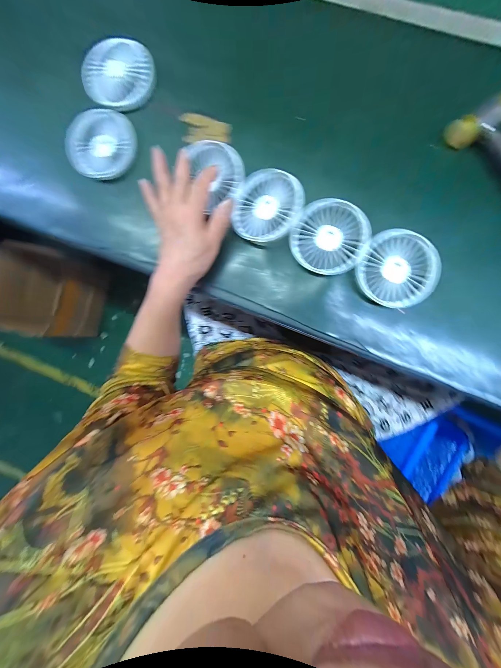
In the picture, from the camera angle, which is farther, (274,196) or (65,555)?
(274,196)

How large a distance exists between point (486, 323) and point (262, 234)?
310 mm

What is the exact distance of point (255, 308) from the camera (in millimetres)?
295

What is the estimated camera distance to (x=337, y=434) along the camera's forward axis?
0.234m

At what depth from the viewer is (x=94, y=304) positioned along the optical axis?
3.260 feet

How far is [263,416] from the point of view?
227 mm

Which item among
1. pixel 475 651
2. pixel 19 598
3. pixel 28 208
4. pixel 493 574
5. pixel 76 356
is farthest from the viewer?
pixel 76 356

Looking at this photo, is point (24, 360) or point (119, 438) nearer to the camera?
point (119, 438)

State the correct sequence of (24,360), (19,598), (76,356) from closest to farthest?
(19,598)
(76,356)
(24,360)

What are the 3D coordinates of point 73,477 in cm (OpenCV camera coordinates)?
(-11.5, 9.4, 13.9)

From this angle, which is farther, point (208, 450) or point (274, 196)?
point (274, 196)

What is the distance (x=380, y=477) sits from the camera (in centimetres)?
20.2

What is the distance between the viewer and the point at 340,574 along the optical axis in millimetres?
141

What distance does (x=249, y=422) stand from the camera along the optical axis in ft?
0.720

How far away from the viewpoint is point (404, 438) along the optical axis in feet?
2.035

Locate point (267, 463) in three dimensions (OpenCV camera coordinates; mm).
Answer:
(15, 114, 186)

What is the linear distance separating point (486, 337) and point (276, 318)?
0.266 m

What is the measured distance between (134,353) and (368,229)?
34.0 centimetres

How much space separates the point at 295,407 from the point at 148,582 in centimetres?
17.4

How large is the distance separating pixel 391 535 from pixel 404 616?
4.1 centimetres

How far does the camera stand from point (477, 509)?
23.6 cm

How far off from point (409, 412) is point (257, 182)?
504 mm

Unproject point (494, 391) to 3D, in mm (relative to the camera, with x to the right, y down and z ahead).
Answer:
(300, 71, 262)
